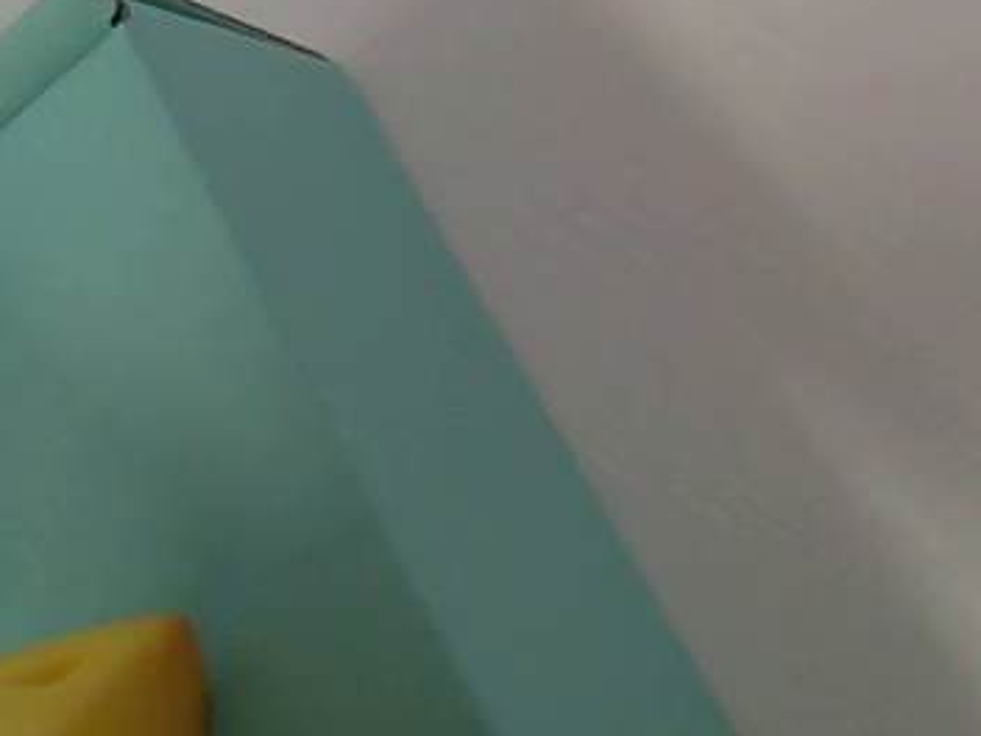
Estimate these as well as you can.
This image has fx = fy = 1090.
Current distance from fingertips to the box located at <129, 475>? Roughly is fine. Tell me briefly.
Approximately 2 inches.

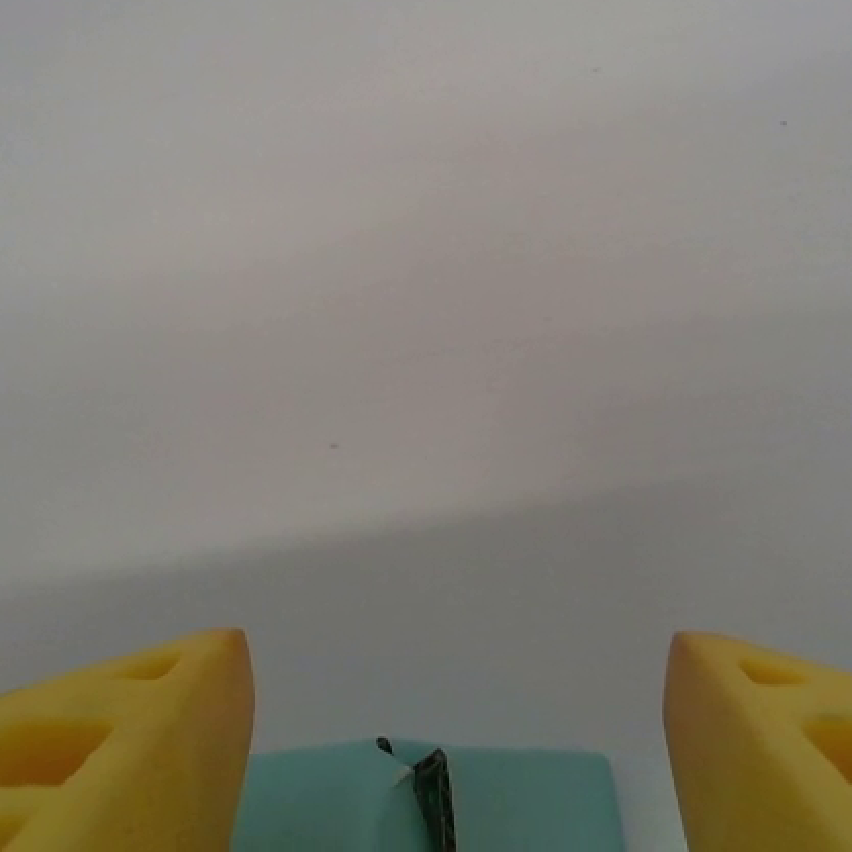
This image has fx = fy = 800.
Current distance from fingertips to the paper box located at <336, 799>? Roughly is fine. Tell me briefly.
Approximately 5 inches.

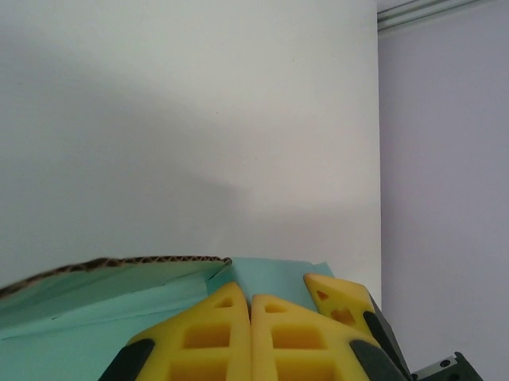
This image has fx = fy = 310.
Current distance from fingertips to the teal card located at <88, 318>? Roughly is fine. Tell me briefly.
Approximately 6 inches.

